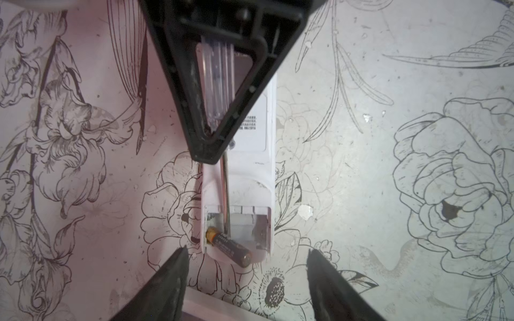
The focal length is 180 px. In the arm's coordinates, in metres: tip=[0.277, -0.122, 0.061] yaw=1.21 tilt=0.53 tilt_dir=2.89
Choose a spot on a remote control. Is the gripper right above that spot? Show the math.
Remote control: at (250, 180)
Where the gripper would land: (249, 227)
Gap right in the image ≈ 0.001 m
Gap up in the image ≈ 0.036 m
Image right, in the arm's axes = (cos(yaw), sin(yaw)) = (cos(1.21), sin(1.21)) = (0.353, 0.936)
Image up, in the arm's axes = (-sin(yaw), cos(yaw)) = (-0.936, 0.353)
Move = gap right × image right + gap up × image up = 0.001 × (0.353, 0.936) + 0.036 × (-0.936, 0.353) = (-0.033, 0.014) m
Target = tip + move = (0.277, -0.122) + (-0.033, 0.014) = (0.244, -0.108) m
Length of the move = √((-0.033)² + 0.014²) = 0.036 m
Lined up (within 0.02 m)? 0.036 ≥ 0.02, so no
